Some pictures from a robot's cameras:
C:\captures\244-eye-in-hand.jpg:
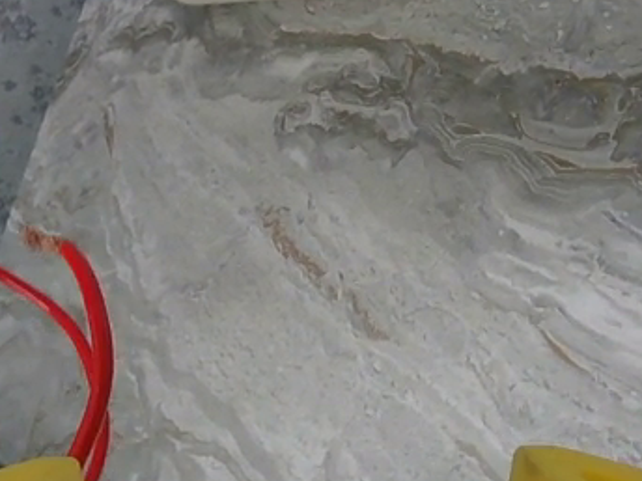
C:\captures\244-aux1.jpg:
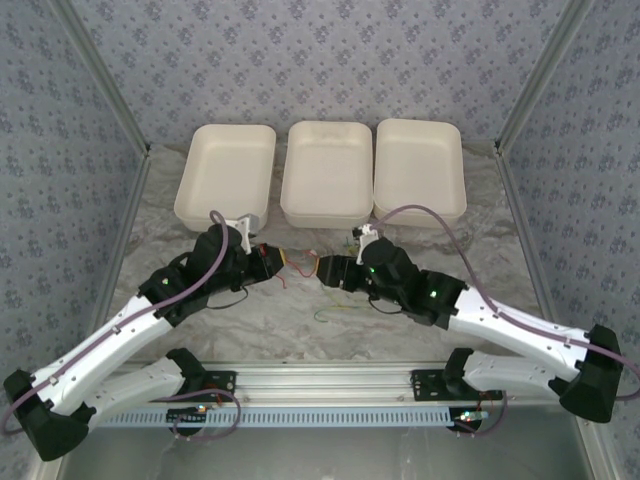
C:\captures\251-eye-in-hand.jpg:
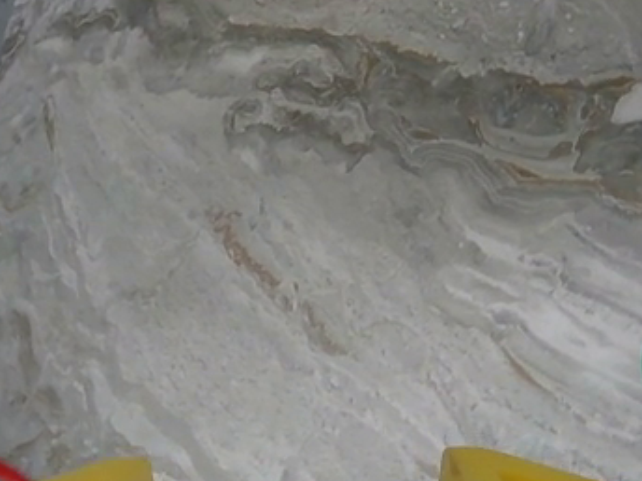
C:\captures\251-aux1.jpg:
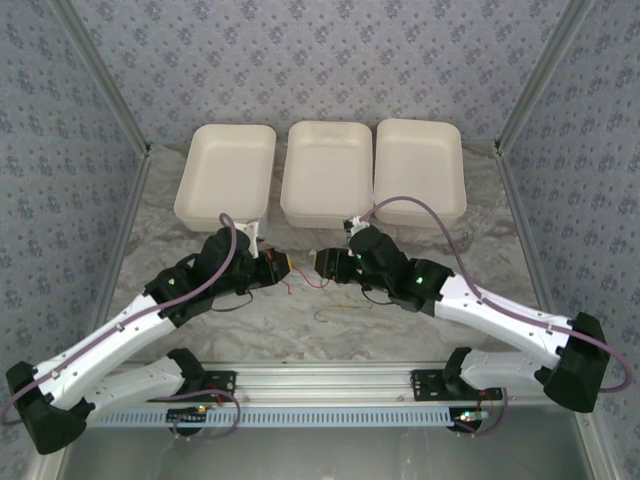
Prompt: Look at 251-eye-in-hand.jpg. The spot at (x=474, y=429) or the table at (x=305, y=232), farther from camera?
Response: The table at (x=305, y=232) is farther.

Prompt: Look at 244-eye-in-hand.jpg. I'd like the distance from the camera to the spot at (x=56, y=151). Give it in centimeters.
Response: It's roughly 60.6 cm from the lens.

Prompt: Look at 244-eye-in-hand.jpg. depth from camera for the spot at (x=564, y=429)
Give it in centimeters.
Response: 29.0 cm.

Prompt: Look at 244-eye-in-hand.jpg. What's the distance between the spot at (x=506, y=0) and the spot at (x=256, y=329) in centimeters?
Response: My estimate is 21.6 cm.

